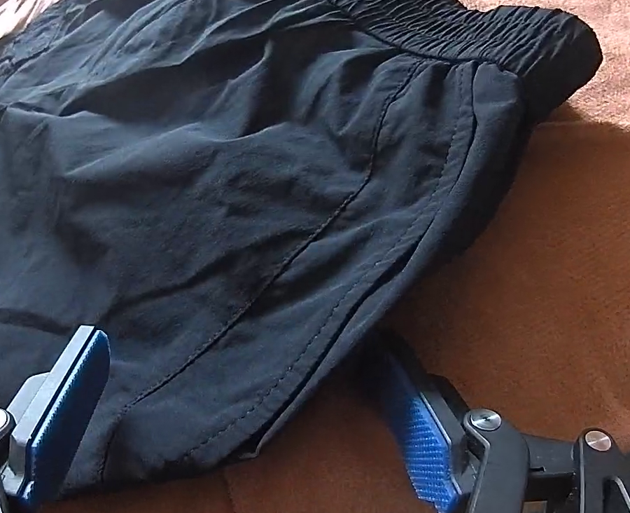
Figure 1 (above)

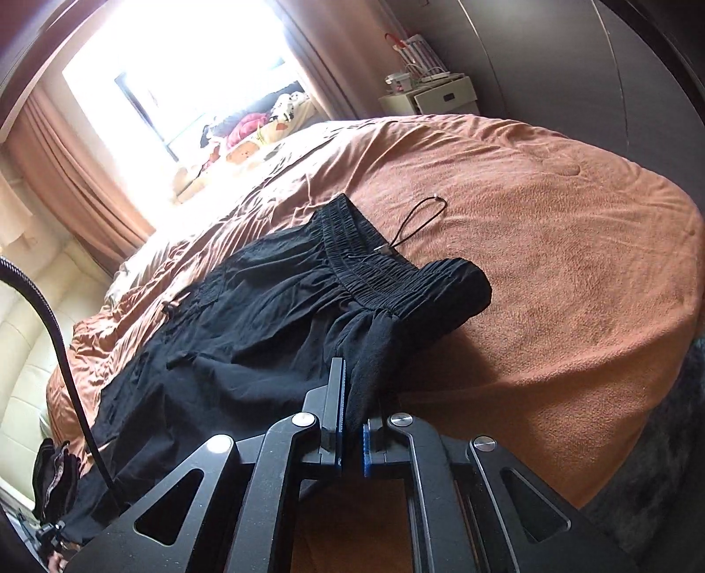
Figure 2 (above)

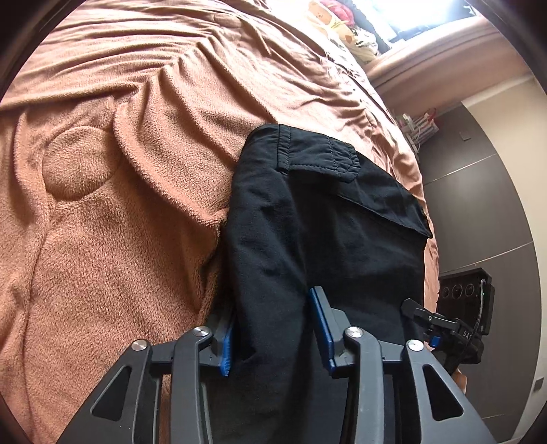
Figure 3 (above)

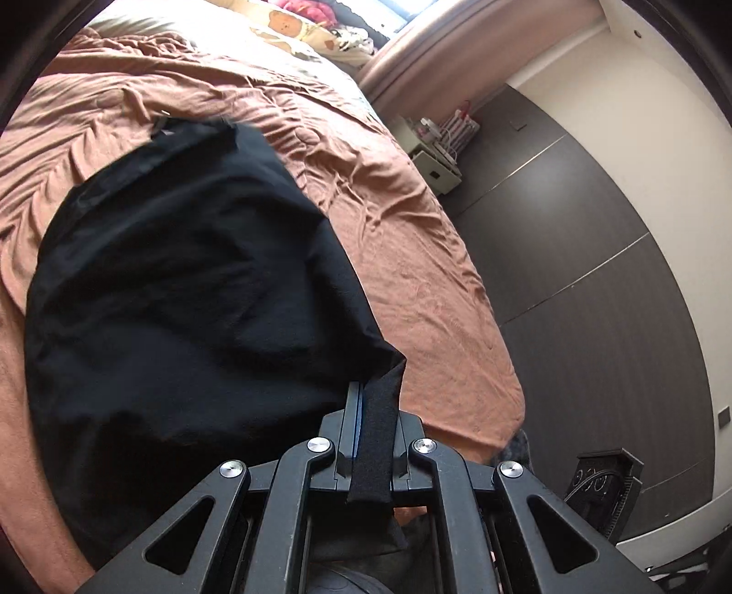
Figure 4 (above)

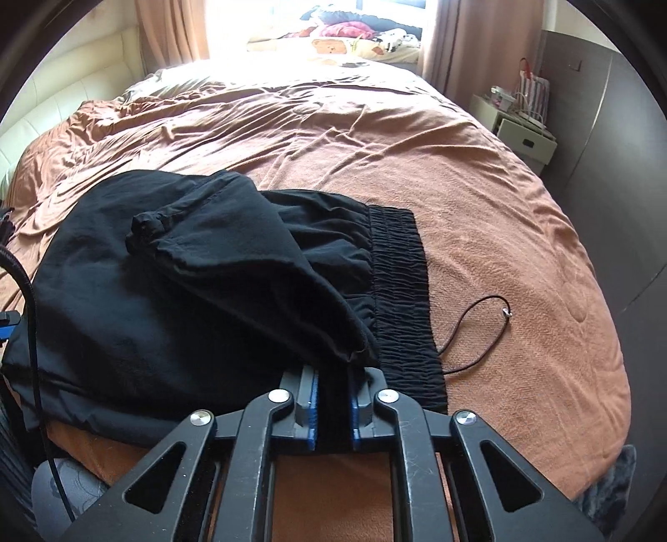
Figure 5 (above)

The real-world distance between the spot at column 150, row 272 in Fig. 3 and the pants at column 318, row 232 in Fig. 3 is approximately four inches.
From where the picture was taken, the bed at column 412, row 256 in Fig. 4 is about nineteen inches away.
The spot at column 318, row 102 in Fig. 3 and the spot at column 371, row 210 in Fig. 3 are nine inches apart.
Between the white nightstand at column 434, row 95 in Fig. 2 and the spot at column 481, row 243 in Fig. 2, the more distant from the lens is the white nightstand at column 434, row 95 in Fig. 2.
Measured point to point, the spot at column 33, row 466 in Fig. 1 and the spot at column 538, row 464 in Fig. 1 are four inches apart.
